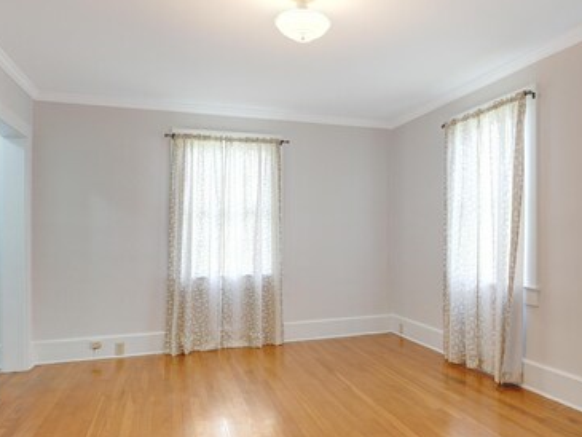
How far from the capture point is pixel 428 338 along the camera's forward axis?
17.2 ft

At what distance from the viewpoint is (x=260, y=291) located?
18.3 feet

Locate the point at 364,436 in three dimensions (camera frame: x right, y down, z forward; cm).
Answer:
(49, 142, 299)

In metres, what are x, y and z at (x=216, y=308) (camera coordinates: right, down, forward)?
(-0.82, 1.03, 5.49)

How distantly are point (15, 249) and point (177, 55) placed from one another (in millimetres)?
2511

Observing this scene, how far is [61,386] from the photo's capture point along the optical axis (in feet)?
14.2

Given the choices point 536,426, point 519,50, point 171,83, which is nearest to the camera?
point 536,426

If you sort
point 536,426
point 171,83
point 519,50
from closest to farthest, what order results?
point 536,426 → point 519,50 → point 171,83

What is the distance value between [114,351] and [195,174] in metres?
2.09

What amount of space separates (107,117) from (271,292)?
8.62ft

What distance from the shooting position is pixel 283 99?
539cm

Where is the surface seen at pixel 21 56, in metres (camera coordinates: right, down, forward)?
(-2.17, -1.32, 4.24)

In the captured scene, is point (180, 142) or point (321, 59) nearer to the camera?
point (321, 59)

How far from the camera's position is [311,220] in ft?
19.5

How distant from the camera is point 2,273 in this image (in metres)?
4.93

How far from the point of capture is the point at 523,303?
374 cm

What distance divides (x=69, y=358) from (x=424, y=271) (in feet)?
12.9

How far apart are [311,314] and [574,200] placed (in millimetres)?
3440

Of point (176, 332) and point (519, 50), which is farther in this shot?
point (176, 332)

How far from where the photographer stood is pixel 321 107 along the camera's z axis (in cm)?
565

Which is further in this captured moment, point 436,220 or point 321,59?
point 436,220

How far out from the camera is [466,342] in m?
4.32

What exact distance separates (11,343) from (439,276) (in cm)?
435
